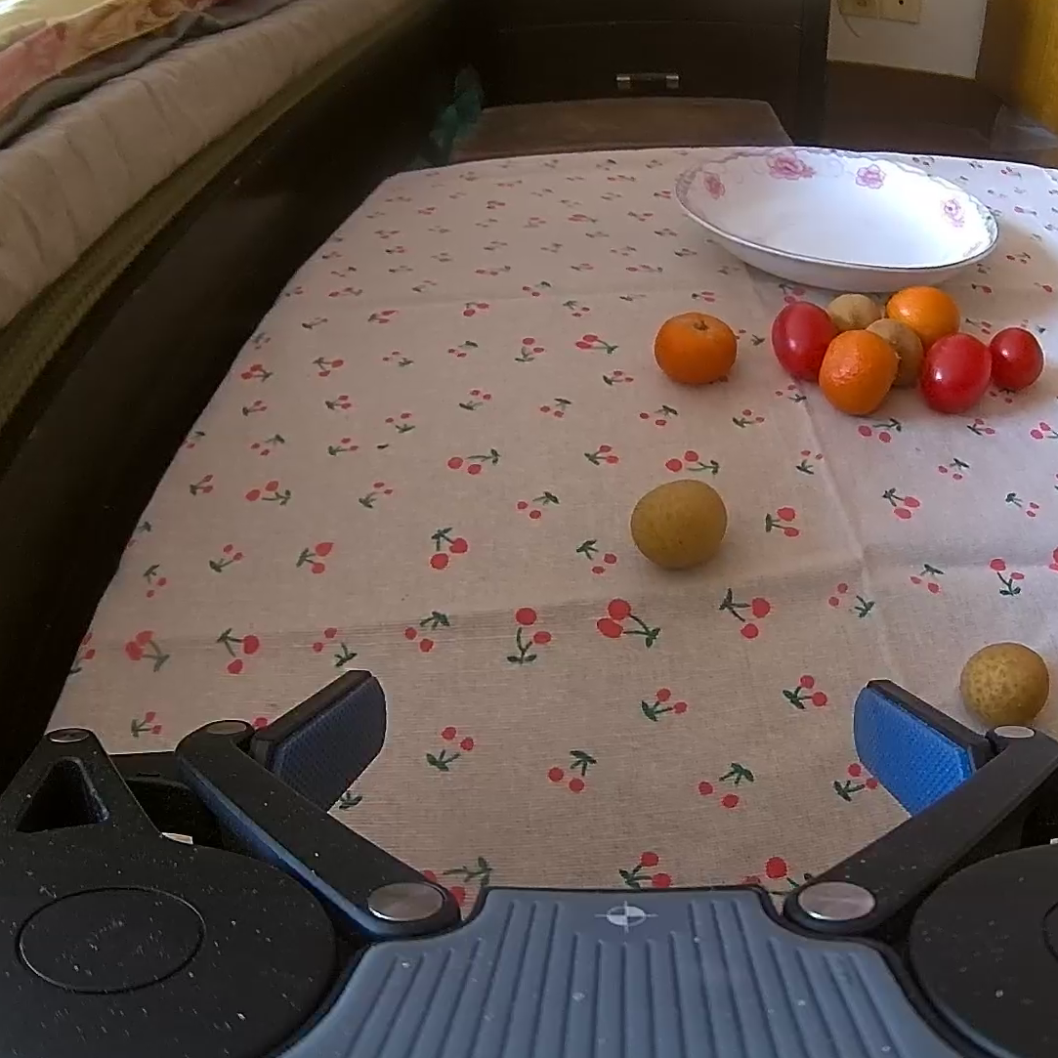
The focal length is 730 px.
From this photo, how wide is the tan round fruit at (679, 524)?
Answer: 31 millimetres
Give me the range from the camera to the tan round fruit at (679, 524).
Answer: 225 millimetres
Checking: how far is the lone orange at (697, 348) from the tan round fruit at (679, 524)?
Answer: 99 millimetres
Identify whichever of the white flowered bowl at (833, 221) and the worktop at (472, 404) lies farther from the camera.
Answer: the white flowered bowl
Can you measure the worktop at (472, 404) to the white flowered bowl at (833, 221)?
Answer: 261 millimetres
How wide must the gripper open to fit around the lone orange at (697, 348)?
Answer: 35 millimetres
